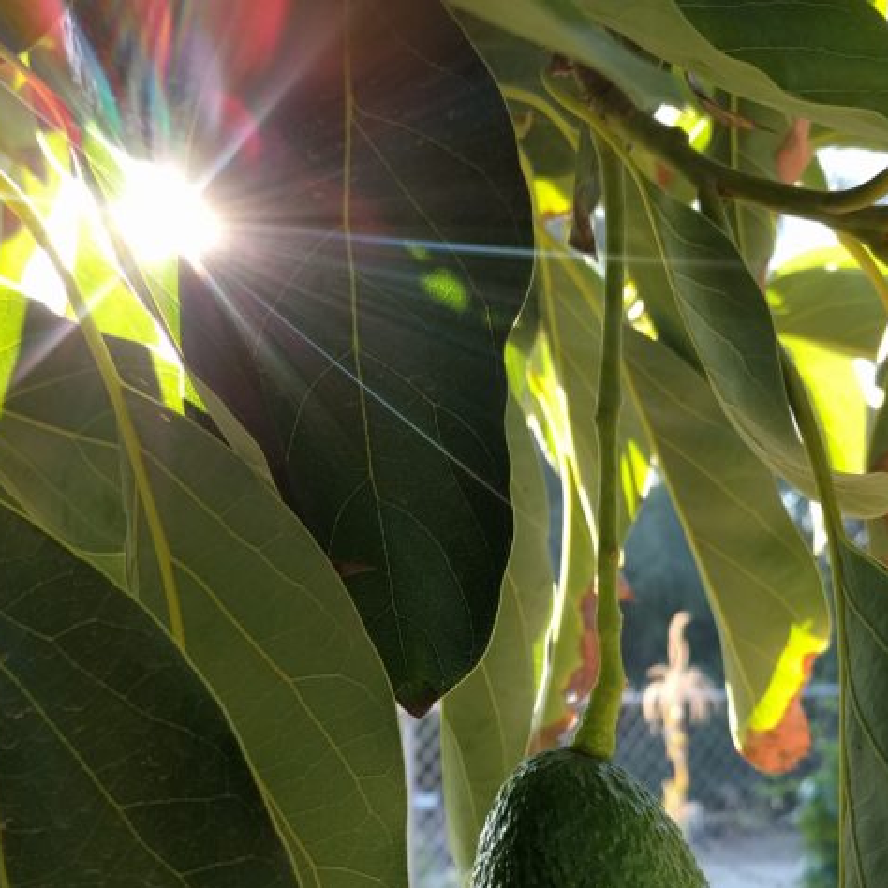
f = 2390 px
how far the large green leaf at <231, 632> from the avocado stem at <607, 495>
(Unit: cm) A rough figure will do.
9
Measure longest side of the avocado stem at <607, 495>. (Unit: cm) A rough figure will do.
13
